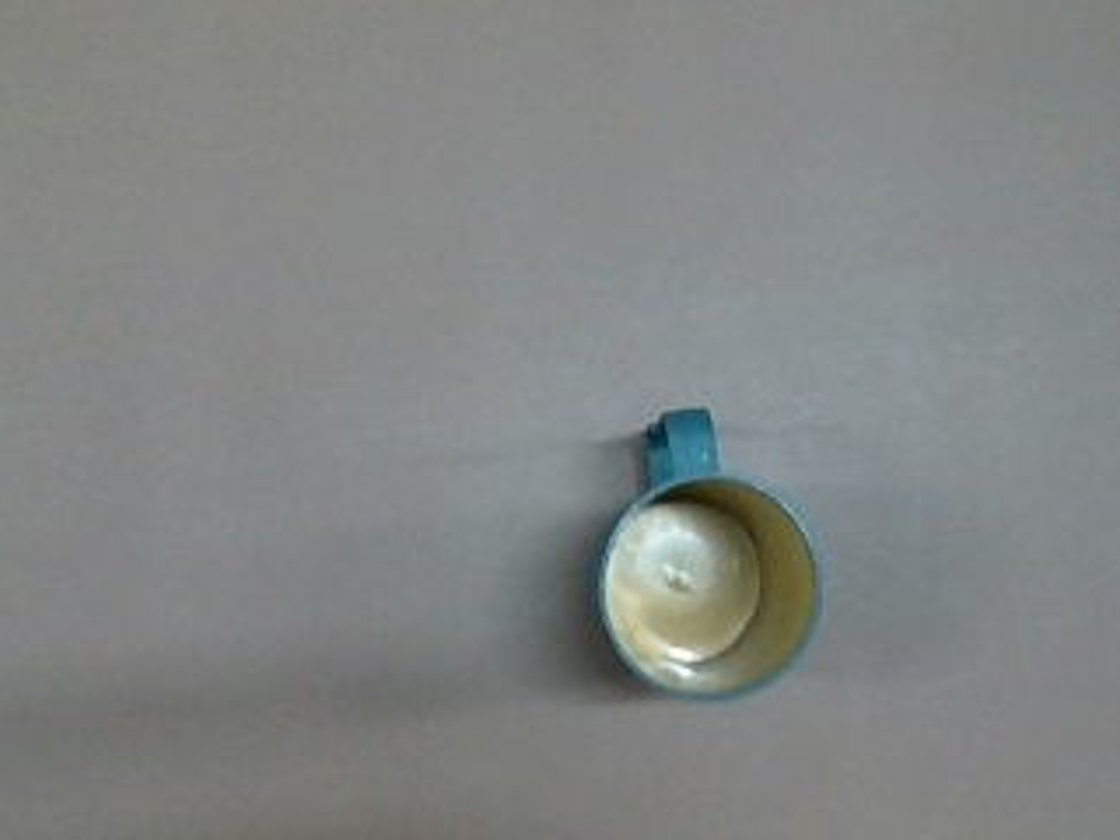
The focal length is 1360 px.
Which 3D move takes the cup at pixel (708, 579) to the handle at pixel (684, 446), stated as camera left/right, up/down and forward/back distances?
=> Left: 1.6 cm, up: 5.1 cm, back: 5.7 cm.
Does the cup measure under 4 cm across? (yes/no)
=> No.
